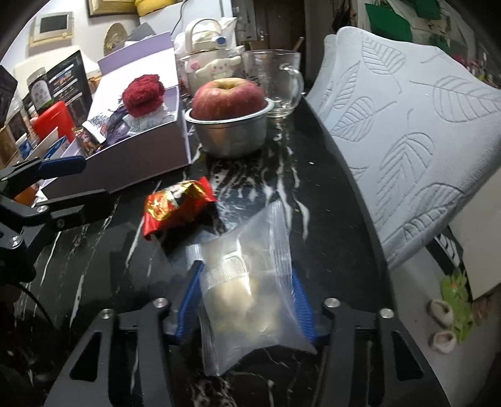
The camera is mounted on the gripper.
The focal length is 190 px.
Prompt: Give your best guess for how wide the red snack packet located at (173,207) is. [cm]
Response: 3.2 cm

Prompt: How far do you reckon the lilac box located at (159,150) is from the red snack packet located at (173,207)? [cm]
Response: 9.1 cm

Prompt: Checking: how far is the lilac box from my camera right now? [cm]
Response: 18.5 cm

